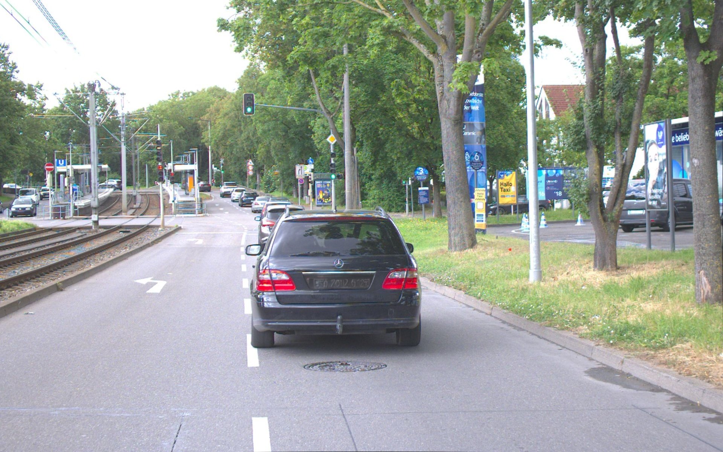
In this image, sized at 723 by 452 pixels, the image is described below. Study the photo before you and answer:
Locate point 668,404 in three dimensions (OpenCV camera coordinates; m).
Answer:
(2.39, 1.40, 9.95)

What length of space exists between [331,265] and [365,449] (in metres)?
4.36

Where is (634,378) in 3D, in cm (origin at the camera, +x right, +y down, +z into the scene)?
(240, 136, 1125)

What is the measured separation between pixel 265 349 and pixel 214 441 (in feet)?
15.4

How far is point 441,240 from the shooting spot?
36.0 meters

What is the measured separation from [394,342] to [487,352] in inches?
53.7

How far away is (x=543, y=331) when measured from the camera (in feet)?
49.3

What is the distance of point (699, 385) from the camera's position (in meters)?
10.1

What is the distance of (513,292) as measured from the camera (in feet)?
61.4

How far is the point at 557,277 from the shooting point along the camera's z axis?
20826 millimetres

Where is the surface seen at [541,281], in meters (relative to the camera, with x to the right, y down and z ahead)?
(2.84, 0.92, 20.10)

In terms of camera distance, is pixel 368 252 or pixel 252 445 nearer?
pixel 252 445

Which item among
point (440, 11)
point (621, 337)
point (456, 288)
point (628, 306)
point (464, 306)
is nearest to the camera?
point (621, 337)

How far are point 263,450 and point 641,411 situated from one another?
3037 mm

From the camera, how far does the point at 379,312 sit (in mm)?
12335

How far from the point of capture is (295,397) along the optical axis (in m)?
10.3

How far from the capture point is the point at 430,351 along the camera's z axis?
1336 centimetres

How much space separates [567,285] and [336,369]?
7.88 metres

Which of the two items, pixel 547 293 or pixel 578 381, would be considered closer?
pixel 578 381

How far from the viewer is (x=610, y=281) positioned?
62.3ft

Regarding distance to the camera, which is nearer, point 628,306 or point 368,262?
point 368,262

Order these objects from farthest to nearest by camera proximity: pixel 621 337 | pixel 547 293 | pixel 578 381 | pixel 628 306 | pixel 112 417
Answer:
pixel 547 293, pixel 628 306, pixel 621 337, pixel 578 381, pixel 112 417

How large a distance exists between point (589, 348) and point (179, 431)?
5.69 meters
